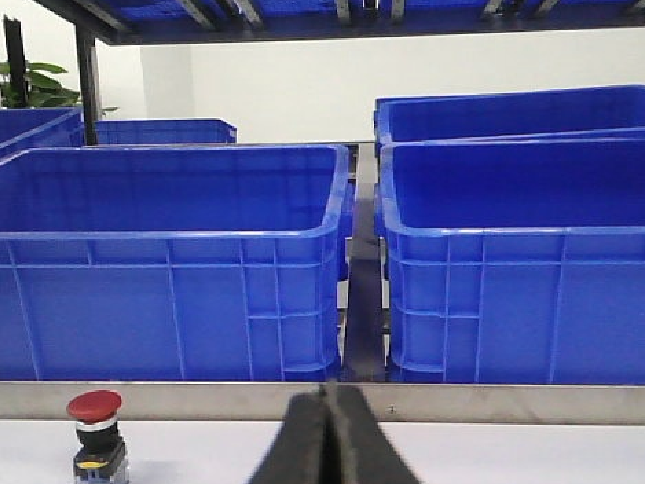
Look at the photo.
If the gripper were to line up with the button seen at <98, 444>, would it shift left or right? That's left.
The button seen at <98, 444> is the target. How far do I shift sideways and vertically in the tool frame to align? Go 16.1 cm to the left and 22.9 cm down.
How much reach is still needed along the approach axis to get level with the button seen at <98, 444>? I'd say 31.3 cm.
